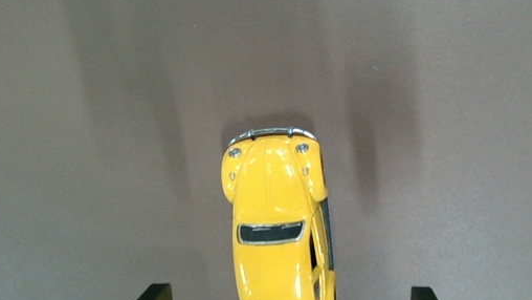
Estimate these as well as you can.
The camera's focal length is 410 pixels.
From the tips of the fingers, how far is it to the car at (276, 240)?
2.4cm.
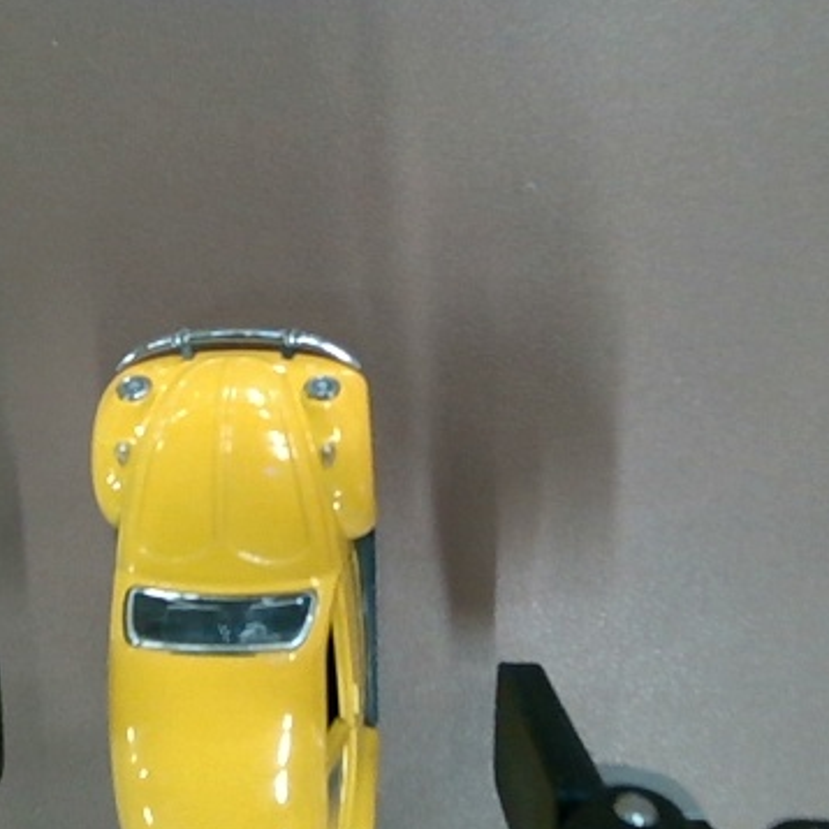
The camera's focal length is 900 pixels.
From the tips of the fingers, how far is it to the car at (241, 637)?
3.2cm.
